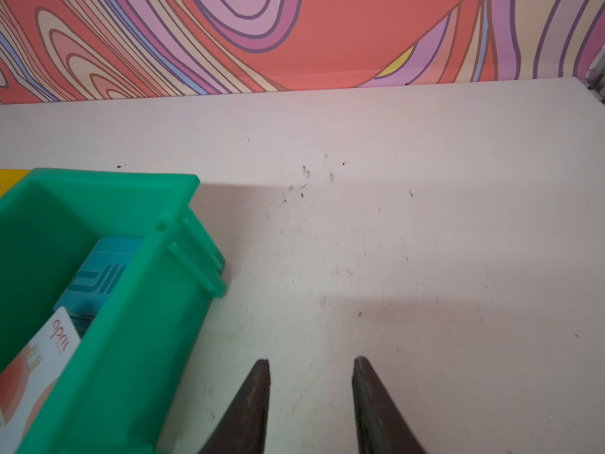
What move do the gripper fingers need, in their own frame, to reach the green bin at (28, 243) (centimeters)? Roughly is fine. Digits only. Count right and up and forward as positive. -17, 1, 8
